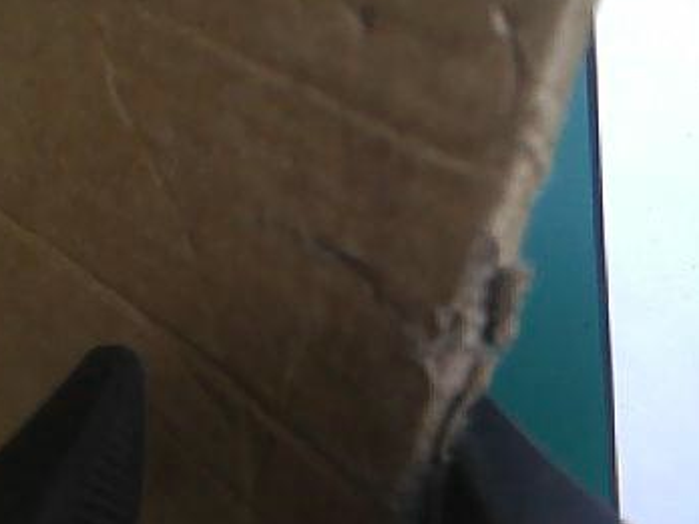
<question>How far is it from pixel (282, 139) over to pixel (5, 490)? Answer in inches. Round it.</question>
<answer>2 inches</answer>
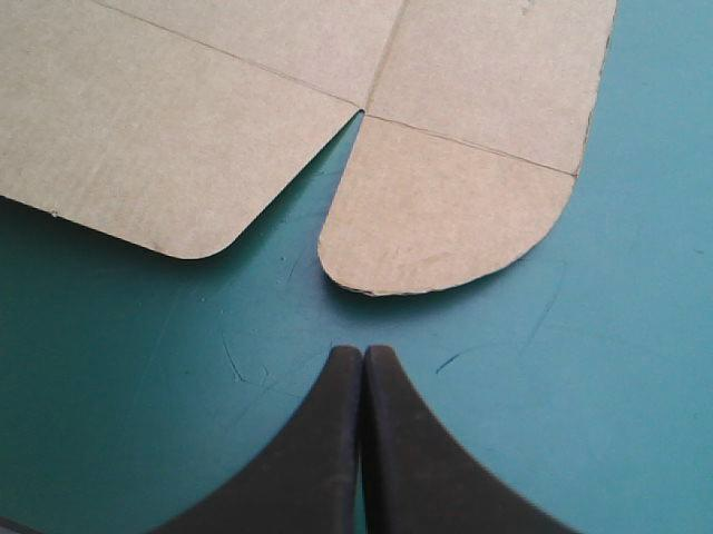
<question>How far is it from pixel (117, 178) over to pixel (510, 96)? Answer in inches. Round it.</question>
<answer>7 inches</answer>
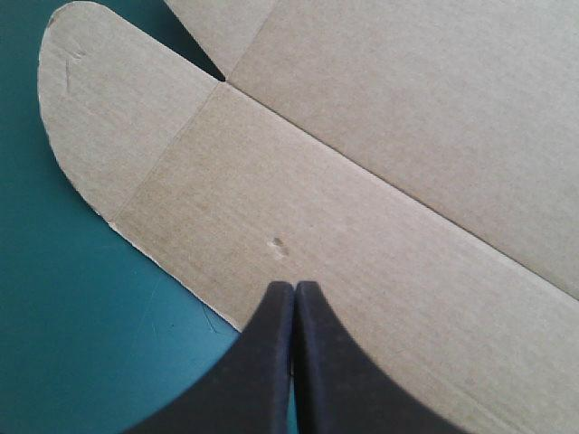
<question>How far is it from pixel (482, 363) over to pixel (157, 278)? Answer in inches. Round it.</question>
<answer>6 inches</answer>
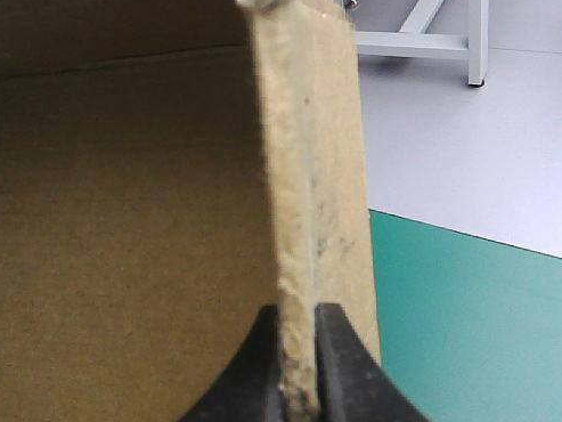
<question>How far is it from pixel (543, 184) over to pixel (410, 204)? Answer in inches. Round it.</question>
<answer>14 inches</answer>
